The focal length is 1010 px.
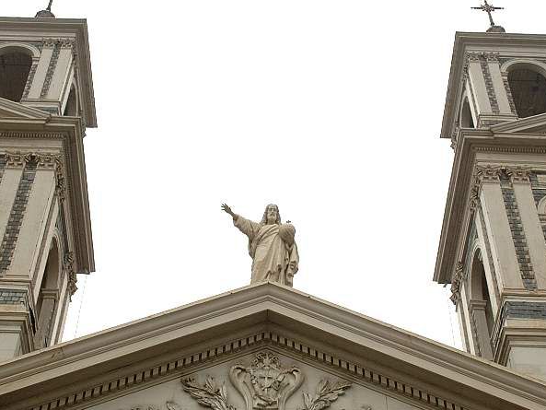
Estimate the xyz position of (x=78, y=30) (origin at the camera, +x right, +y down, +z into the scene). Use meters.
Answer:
(-5.92, -5.30, 31.13)

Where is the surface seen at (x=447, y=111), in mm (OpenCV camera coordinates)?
(5580, -2979, 32416)

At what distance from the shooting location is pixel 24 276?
21841mm

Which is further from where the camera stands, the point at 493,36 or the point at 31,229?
the point at 493,36

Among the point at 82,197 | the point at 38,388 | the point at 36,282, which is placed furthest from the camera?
the point at 82,197

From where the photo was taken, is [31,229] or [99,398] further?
[31,229]

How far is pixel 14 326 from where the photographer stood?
67.4 feet

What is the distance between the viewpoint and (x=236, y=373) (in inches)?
682

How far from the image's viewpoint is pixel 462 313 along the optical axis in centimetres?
2786

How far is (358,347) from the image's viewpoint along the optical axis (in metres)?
17.4

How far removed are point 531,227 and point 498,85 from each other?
22.3 feet

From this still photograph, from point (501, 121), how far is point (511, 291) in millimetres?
7043

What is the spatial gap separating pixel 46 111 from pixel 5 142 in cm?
177

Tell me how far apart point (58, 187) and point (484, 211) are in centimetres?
1058

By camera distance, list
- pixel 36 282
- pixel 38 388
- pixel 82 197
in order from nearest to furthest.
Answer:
pixel 38 388 → pixel 36 282 → pixel 82 197

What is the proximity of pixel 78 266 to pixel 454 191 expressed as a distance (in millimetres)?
10851

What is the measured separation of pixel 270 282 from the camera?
60.0 feet

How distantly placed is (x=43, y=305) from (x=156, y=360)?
30.0ft

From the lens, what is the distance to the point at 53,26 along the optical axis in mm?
31028

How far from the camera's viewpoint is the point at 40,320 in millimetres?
25073

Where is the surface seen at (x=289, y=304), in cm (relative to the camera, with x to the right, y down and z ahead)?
(30, 177, 1795)

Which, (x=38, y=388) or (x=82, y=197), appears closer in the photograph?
(x=38, y=388)

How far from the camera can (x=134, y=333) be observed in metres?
17.3
